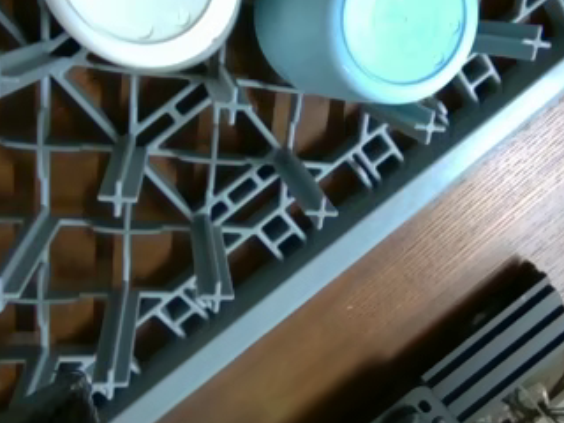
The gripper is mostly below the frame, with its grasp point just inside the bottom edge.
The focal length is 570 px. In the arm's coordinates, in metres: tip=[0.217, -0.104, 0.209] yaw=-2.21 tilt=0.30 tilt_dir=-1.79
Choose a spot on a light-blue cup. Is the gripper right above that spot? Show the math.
Light-blue cup: at (365, 7)
Where the gripper would land: (230, 147)
Error right in the image ≈ 0.038 m
Error up in the image ≈ 0.064 m
Image right, in the arm's axes = (cos(yaw), sin(yaw)) = (cos(-2.21), sin(-2.21)) = (-0.597, -0.803)
Image up, in the arm's axes = (-sin(yaw), cos(yaw)) = (0.803, -0.597)
Move = error right * image right + error up * image up = 0.038 * (-0.597, -0.803) + 0.064 * (0.803, -0.597) = (0.029, -0.069) m
Goal = tip + move = (0.217, -0.104) + (0.029, -0.069) = (0.246, -0.173) m
Distance to move = sqrt(0.029^2 + (-0.069)^2) = 0.075 m
Lined up (within 0.02 m)? 0.075 >= 0.02, so no
